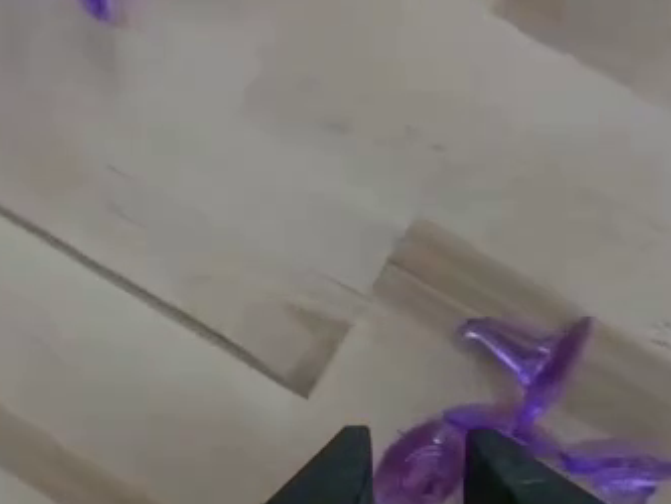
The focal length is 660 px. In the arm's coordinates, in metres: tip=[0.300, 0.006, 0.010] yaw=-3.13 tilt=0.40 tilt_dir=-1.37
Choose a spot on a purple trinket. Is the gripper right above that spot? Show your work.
Purple trinket: pixel (424, 470)
Where the gripper would land: (430, 448)
Gap right in the image ≈ -0.001 m
Gap up in the image ≈ -0.004 m
Image right, in the arm's axes = (cos(yaw), sin(yaw)) = (cos(-3.13), sin(-3.13)) = (-1.000, -0.012)
Image up, in the arm's axes = (-sin(yaw), cos(yaw)) = (0.012, -1.000)
Move = gap right × image right + gap up × image up = -0.001 × (-1.000, -0.012) + (-0.004) × (0.012, -1.000) = (0.001, 0.004) m
Goal = tip + move = (0.300, 0.006) + (0.001, 0.004) = (0.301, 0.010) m
Length of the move = √(0.001² + 0.004²) = 0.004 m
Lined up (within 0.02 m)? 0.004 < 0.02, so yes
